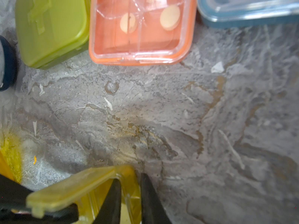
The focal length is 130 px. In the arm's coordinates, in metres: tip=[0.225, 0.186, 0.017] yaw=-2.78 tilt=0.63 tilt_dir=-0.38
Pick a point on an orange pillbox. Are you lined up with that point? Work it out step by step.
Orange pillbox: at (140, 39)
Spot straight below the gripper: (133, 181)
Offset right in the picture ≈ 0.008 m
Offset up in the picture ≈ 0.093 m
Picture right, in the arm's axes = (cos(yaw), sin(yaw)) = (cos(-2.78), sin(-2.78)) = (-0.935, -0.354)
Picture up, in the arm's axes = (-sin(yaw), cos(yaw)) = (0.354, -0.935)
Move = offset right × picture right + offset up × picture up = 0.008 × (-0.935, -0.354) + 0.093 × (0.354, -0.935) = (0.025, -0.090) m
Target = tip + move = (0.225, 0.186) + (0.025, -0.090) = (0.250, 0.096) m
Length of the move = √(0.025² + (-0.090)²) = 0.093 m
Lined up (within 0.02 m)? 0.093 ≥ 0.02, so no
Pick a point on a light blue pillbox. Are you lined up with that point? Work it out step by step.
Light blue pillbox: at (251, 13)
Spot straight below the gripper: (133, 181)
Offset right in the picture ≈ 0.060 m
Offset up in the picture ≈ 0.091 m
Picture right, in the arm's axes = (cos(yaw), sin(yaw)) = (cos(-2.78), sin(-2.78)) = (-0.935, -0.354)
Picture up, in the arm's axes = (-sin(yaw), cos(yaw)) = (0.354, -0.935)
Move = offset right × picture right + offset up × picture up = 0.060 × (-0.935, -0.354) + 0.091 × (0.354, -0.935) = (-0.024, -0.106) m
Target = tip + move = (0.225, 0.186) + (-0.024, -0.106) = (0.201, 0.080) m
Length of the move = √((-0.024)² + (-0.106)²) = 0.109 m
Lined up (within 0.02 m)? 0.109 ≥ 0.02, so no
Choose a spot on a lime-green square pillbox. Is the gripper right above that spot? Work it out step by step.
Lime-green square pillbox: at (51, 32)
Spot straight below the gripper: (133, 181)
Offset right in the picture ≈ -0.072 m
Offset up in the picture ≈ 0.112 m
Picture right, in the arm's axes = (cos(yaw), sin(yaw)) = (cos(-2.78), sin(-2.78)) = (-0.935, -0.354)
Picture up, in the arm's axes = (-sin(yaw), cos(yaw)) = (0.354, -0.935)
Move = offset right × picture right + offset up × picture up = -0.072 × (-0.935, -0.354) + 0.112 × (0.354, -0.935) = (0.107, -0.079) m
Target = tip + move = (0.225, 0.186) + (0.107, -0.079) = (0.332, 0.107) m
Length of the move = √(0.107² + (-0.079)²) = 0.133 m
Lined up (within 0.02 m)? 0.133 ≥ 0.02, so no
